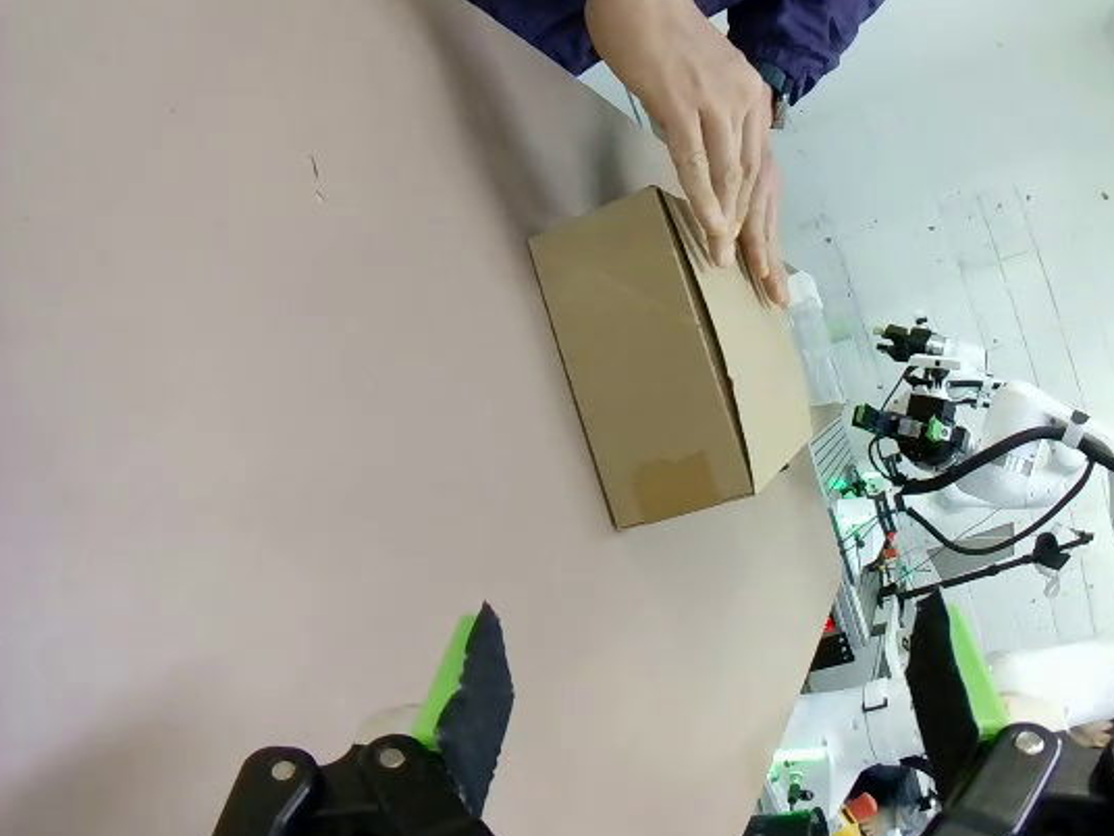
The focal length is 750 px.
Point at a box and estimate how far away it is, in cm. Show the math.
Position in the image: (682, 362)
Endpoints: (630, 196), (724, 500)
Apparent span = √((724 - 630)² + (500 - 196)²) = 318 px
Physical span ≈ 17.3 cm
Distance from the camera = focal length × physical span / apparent span = 750 × 17.3 / 318 = 40.8 cm
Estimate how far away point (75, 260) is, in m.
0.165
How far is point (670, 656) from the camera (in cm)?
44.9
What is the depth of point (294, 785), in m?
0.086
